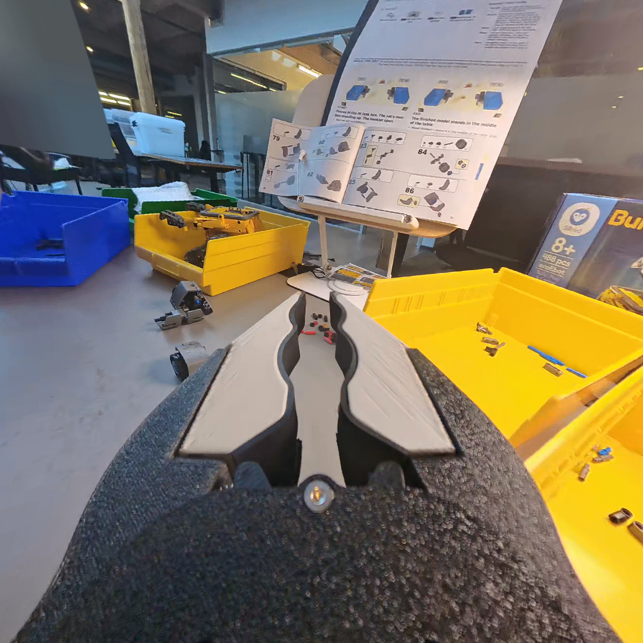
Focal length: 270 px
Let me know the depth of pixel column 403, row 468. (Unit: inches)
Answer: Somewhere near 2.5 inches.
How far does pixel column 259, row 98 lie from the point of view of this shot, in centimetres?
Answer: It's about 479.6 centimetres away.
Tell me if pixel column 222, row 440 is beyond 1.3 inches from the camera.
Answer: Yes
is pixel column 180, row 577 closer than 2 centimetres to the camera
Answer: No
